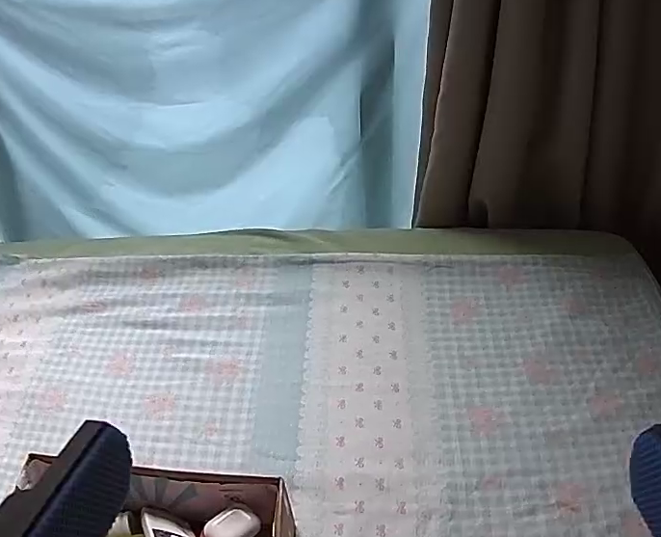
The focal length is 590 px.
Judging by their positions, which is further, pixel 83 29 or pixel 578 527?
pixel 83 29

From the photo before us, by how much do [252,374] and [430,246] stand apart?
404 mm

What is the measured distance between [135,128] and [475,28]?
2.459 ft

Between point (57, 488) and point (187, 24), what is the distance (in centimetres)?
116.1

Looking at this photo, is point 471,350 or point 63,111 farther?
point 63,111

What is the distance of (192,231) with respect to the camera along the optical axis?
132.7cm

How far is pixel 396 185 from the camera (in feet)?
4.22

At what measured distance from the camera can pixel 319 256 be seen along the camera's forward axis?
1.02 meters

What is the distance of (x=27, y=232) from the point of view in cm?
134.0

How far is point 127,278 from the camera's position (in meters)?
0.99

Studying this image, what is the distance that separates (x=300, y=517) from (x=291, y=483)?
1.93 inches

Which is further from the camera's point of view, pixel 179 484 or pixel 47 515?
pixel 179 484

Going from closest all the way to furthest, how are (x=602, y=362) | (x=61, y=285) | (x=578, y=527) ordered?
(x=578, y=527) → (x=602, y=362) → (x=61, y=285)

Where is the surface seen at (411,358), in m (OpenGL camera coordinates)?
(0.114, -0.127, -0.822)

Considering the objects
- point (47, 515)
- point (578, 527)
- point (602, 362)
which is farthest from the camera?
point (602, 362)

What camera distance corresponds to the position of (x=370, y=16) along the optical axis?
1089 millimetres

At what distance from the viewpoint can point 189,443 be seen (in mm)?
724

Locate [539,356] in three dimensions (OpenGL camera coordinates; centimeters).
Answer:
(29.9, -12.8, -80.4)

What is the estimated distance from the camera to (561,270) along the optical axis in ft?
3.13

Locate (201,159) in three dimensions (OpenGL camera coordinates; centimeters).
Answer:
(-28.4, 23.7, -125.8)

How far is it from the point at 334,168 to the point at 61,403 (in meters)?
0.76

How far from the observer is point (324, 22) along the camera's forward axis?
109.7cm

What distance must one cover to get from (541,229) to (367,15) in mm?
538
